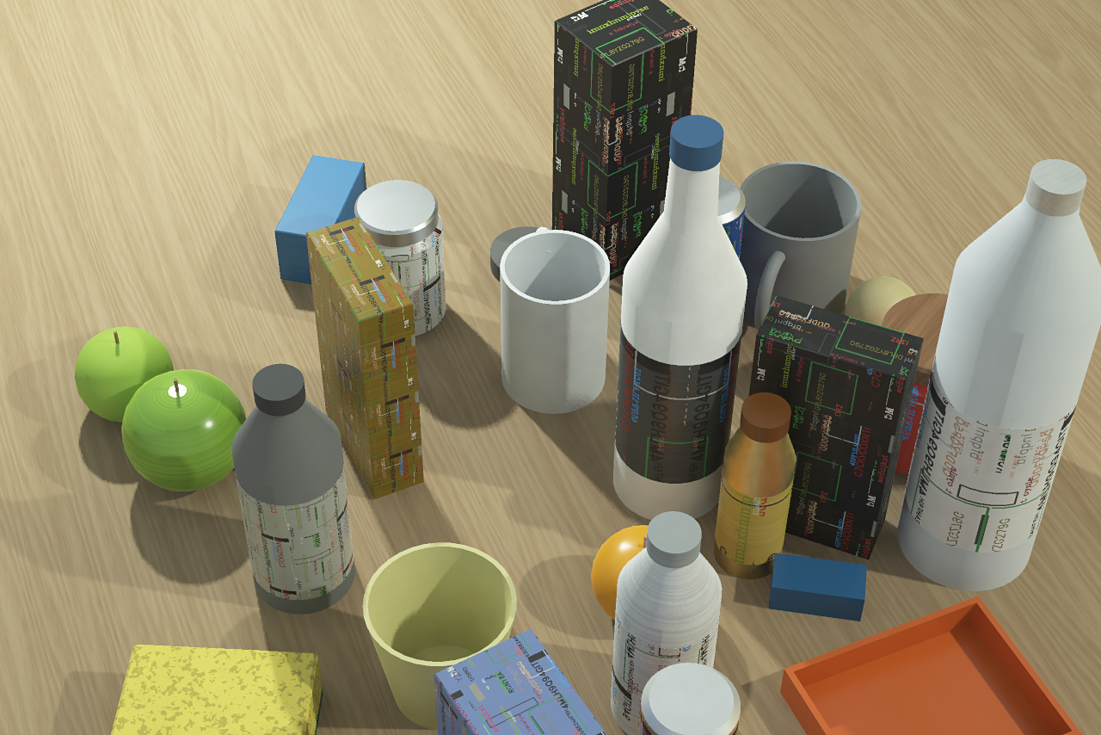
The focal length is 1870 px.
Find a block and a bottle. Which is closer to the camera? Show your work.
Block: pixel (818, 587), depth ~ 118.4 cm
Bottle: pixel (662, 612), depth ~ 104.2 cm
Comparison: 104.2 < 118.4
Closer: bottle
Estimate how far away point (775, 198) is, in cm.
139.0
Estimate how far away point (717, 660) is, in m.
1.17
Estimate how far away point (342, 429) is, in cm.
128.3
